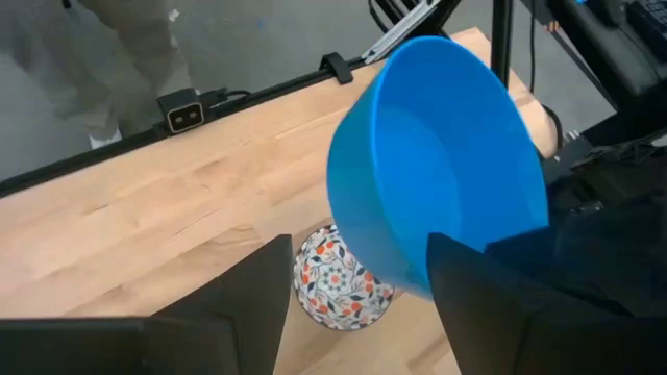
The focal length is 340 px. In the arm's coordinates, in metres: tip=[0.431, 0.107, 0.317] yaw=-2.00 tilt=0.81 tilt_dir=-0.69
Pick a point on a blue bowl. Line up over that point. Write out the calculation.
Blue bowl: at (438, 172)
Where the gripper would land: (265, 313)
Error right in the image ≈ 0.064 m
Error up in the image ≈ 0.059 m
Image right, in the arm's axes = (cos(yaw), sin(yaw)) = (cos(-2.00), sin(-2.00)) = (-0.416, -0.909)
Image up, in the arm's axes = (-sin(yaw), cos(yaw)) = (0.909, -0.416)
Move = error right × image right + error up × image up = 0.064 × (-0.416, -0.909) + 0.059 × (0.909, -0.416) = (0.027, -0.083) m
New position = tip + move = (0.431, 0.107) + (0.027, -0.083) = (0.458, 0.024) m
Distance to move = √(0.027² + (-0.083)²) = 0.087 m
Lined up before moving (within 0.02 m)? 0.087 ≥ 0.02, so no
